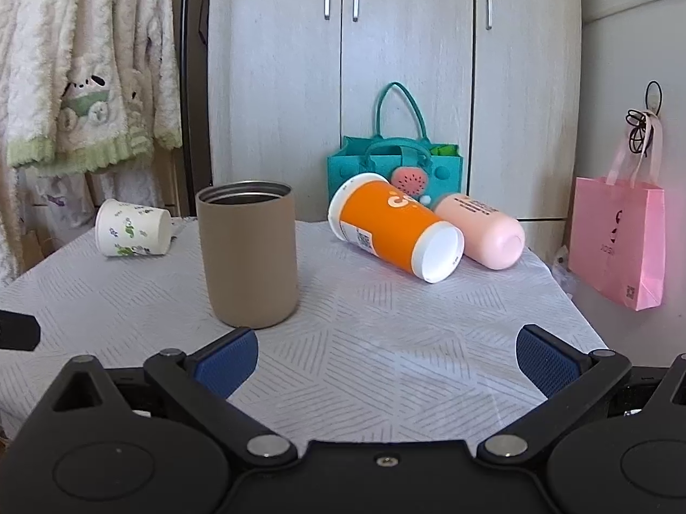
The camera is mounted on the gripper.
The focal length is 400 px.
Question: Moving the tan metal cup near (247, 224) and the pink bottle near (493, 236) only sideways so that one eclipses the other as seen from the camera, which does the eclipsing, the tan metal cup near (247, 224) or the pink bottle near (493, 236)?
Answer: the tan metal cup

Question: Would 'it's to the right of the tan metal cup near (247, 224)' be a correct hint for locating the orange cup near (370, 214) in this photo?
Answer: yes

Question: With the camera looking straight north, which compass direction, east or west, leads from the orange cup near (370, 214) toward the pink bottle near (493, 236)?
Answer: east

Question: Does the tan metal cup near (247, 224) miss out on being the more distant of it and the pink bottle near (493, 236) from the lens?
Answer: yes

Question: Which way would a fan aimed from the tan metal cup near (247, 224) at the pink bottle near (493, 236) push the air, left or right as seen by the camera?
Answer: right

